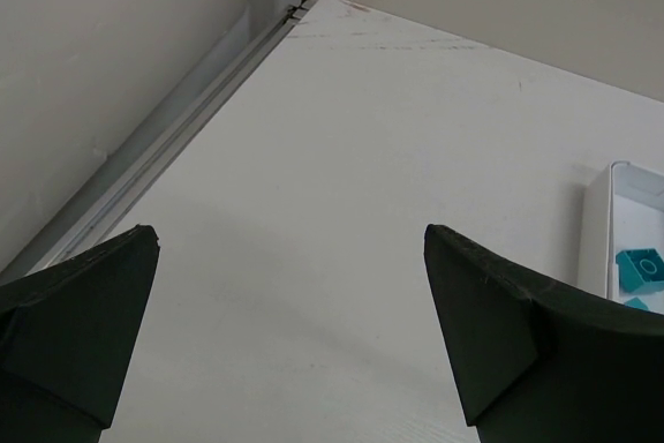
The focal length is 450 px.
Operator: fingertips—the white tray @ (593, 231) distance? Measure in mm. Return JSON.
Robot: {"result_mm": 352}
